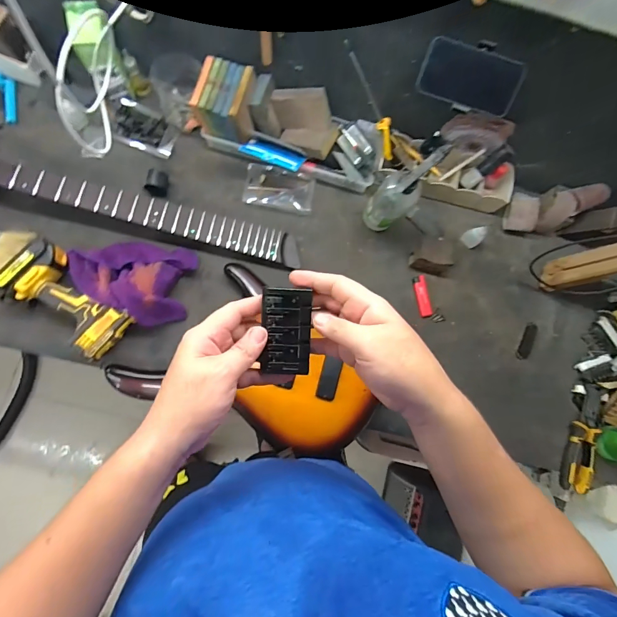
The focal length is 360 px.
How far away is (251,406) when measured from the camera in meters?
0.64

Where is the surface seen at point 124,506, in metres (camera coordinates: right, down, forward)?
(-0.148, 0.160, 0.290)

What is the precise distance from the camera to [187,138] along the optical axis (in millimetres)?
731

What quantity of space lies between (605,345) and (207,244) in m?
0.83

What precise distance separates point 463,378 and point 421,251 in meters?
0.27

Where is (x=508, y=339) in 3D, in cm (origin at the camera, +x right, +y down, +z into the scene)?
(41.5, 6.4, 74.7)

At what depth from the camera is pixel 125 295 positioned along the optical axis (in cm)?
60.5

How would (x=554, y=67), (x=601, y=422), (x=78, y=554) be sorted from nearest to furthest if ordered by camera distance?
(x=78, y=554), (x=554, y=67), (x=601, y=422)

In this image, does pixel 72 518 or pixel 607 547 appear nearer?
pixel 72 518

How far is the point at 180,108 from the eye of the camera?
2.355 ft

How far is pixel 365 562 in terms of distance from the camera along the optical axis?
0.813 feet

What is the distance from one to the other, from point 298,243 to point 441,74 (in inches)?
14.21

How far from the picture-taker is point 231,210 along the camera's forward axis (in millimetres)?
754

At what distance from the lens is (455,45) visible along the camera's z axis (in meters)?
0.53

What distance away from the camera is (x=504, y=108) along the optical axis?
56.0 cm

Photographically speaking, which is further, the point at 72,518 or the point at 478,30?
the point at 478,30

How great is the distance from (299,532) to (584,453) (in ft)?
2.23

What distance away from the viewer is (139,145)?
706 millimetres

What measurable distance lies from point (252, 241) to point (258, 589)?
552mm

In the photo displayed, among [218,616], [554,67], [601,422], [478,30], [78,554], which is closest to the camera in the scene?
[218,616]

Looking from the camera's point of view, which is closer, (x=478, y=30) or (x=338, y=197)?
(x=478, y=30)

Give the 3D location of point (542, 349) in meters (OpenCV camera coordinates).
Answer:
(0.479, 0.084, 0.739)

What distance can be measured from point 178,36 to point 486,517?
818 millimetres
